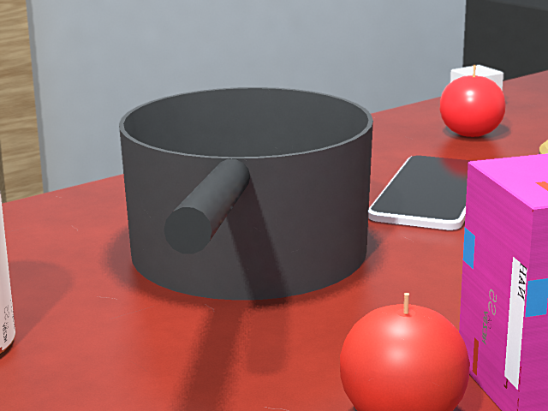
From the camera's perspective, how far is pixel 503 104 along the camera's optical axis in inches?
39.06

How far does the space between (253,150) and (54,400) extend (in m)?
0.304

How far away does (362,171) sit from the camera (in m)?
0.708

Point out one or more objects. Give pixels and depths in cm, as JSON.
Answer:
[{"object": "pot", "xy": [278, 207], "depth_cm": 66.9}]

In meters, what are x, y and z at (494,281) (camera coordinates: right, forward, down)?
(0.112, 0.554, 0.039)

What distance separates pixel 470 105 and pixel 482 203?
0.434m

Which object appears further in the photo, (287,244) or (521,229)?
(287,244)

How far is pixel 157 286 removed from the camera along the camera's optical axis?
71.1 cm

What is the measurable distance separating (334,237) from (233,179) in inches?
4.82

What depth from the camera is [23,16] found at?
9.129 feet

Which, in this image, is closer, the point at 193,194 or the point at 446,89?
the point at 193,194

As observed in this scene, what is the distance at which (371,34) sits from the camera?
315.7 centimetres

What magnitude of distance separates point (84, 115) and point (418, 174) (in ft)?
7.346

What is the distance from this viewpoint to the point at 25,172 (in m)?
2.907

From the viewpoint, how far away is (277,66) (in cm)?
311.7

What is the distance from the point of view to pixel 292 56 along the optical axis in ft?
10.231

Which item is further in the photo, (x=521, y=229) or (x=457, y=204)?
(x=457, y=204)

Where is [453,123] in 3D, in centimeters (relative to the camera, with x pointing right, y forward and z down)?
(16.3, 99.3, -7.4)
